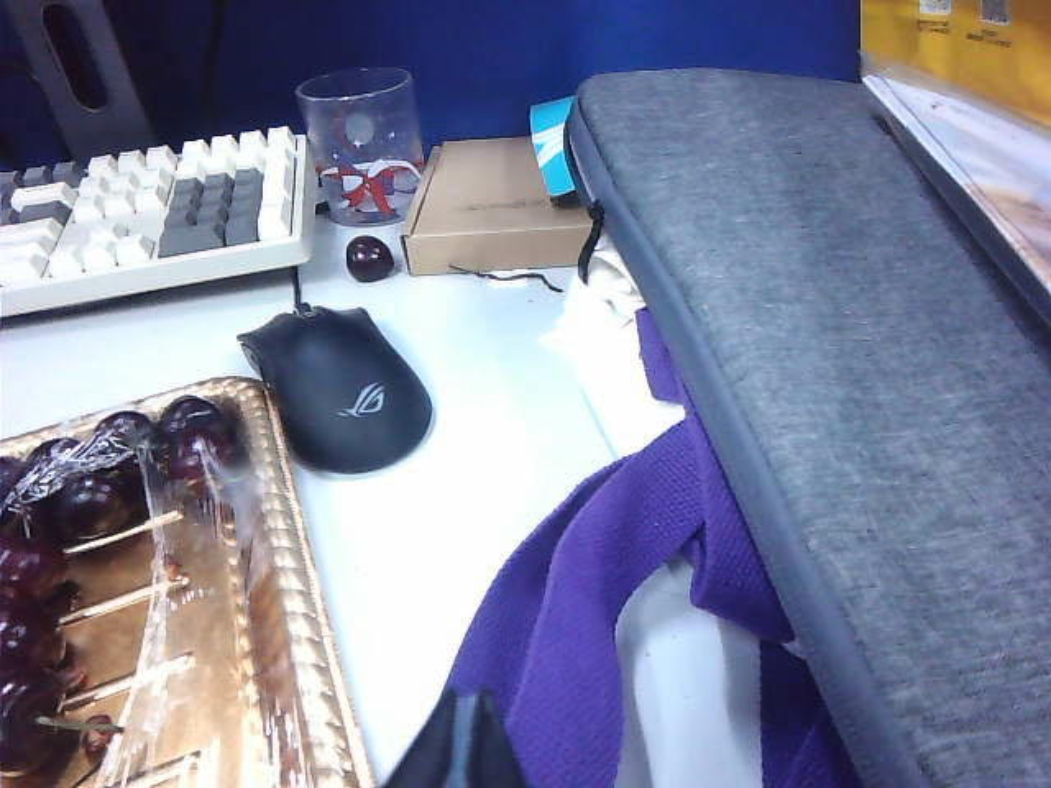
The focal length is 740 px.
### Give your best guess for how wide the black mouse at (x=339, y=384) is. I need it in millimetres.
59 millimetres

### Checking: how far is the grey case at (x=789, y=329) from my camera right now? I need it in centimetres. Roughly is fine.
22 centimetres

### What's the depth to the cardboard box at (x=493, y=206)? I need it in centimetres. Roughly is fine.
47 centimetres

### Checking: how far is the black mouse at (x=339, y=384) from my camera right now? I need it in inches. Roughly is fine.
12 inches

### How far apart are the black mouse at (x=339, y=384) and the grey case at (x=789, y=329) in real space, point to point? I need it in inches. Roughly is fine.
7 inches

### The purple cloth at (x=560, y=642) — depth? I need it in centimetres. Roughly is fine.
20 centimetres

